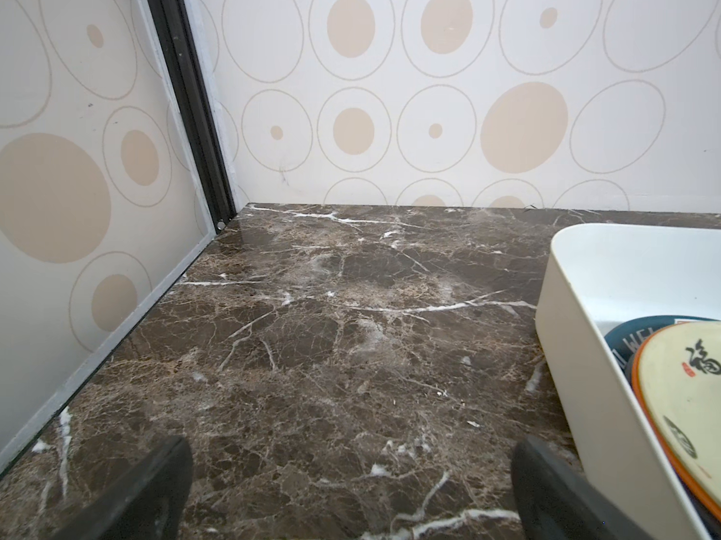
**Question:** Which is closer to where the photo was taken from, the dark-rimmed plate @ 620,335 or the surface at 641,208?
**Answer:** the dark-rimmed plate @ 620,335

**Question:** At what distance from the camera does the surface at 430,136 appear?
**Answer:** 45 cm

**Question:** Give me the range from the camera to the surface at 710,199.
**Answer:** 45 cm

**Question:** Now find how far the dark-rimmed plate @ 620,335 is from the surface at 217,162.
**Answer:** 50 cm

